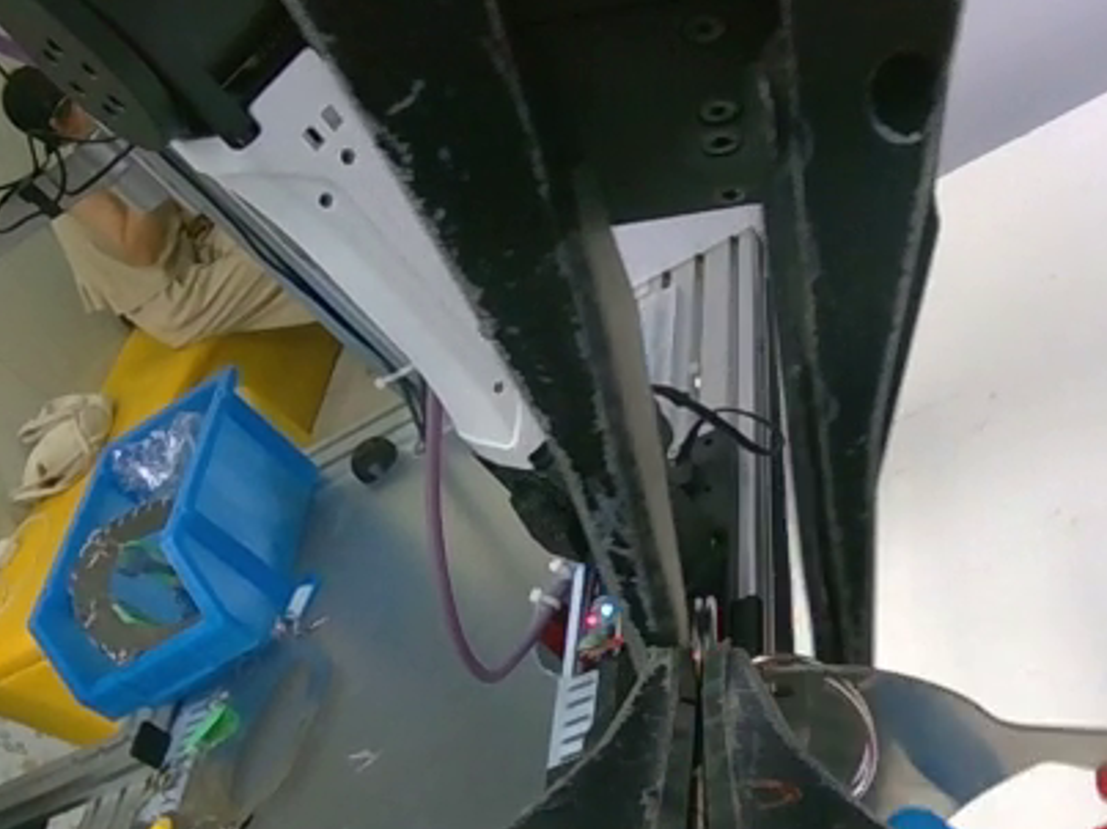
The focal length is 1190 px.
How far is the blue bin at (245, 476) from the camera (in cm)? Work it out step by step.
Real size ≈ 24.2 cm
Opposite edges: (51, 660), (298, 450)
Apparent size = √((298 - 51)² + (660 - 450)²) = 324 px
Depth = focal length · real size / apparent size = 1190 · 24.2 / 324 = 88.9 cm
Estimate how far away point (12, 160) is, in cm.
84.7
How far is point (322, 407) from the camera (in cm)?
277.9
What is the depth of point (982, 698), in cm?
50.6
